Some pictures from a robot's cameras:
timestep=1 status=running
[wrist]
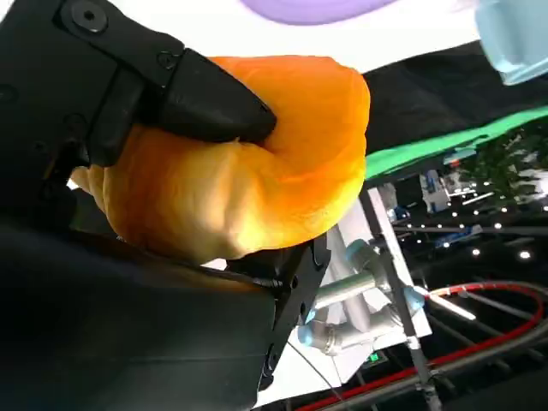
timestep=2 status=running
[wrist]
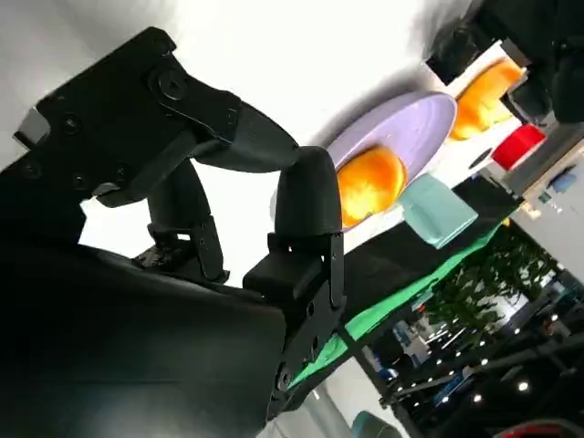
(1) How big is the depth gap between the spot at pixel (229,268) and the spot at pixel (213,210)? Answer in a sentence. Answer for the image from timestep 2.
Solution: How much farther the spot at pixel (229,268) is than the spot at pixel (213,210) from the camera: 0.4 ft.
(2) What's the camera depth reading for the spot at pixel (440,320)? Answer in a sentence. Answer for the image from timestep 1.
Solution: In camera coordinates, the spot at pixel (440,320) has a depth of 15.5 ft.
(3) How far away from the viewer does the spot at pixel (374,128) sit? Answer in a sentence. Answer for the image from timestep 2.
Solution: The z-distance from the camera to the spot at pixel (374,128) is 0.9 ft.
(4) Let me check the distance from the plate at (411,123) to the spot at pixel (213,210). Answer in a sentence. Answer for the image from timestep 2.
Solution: From the plate at (411,123) to the spot at pixel (213,210) it is 0.7 ft.
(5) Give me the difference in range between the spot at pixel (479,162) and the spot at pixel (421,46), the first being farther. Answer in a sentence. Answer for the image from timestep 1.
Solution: The range offset of the spot at pixel (479,162) beyond the spot at pixel (421,46) is 11.4 ft.
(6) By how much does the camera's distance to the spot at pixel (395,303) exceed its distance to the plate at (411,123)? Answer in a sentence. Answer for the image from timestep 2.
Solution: The front-to-back separation from the plate at (411,123) back to the spot at pixel (395,303) is 2.2 ft.
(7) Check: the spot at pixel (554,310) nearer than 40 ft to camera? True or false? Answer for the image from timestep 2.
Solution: True.
